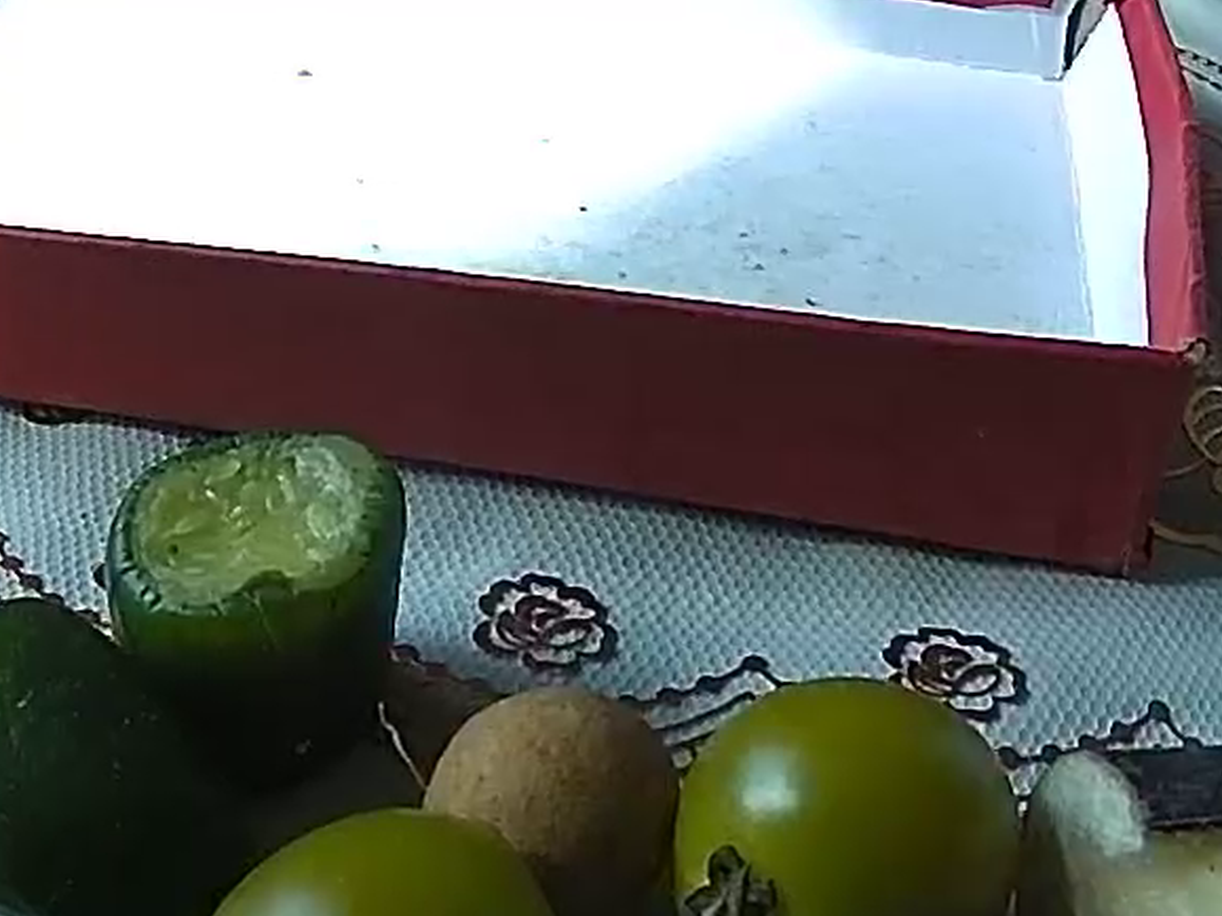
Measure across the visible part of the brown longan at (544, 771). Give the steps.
True span: about 2.4 cm
Opposite edges: (480, 710), (657, 879)
Span in pixels = sqrt((657 - 480)^2 + (879 - 710)^2) = 245 px
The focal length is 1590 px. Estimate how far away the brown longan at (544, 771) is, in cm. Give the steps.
Distance from the camera = focal length * true span / span in pixels = 1590 * 2.4 / 245 = 15.6 cm
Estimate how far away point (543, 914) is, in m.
0.133
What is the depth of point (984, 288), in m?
0.264
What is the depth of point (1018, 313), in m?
0.257
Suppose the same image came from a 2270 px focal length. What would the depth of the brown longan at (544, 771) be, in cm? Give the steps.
Distance from the camera = focal length * true span / span in pixels = 2270 * 2.4 / 245 = 22.2 cm
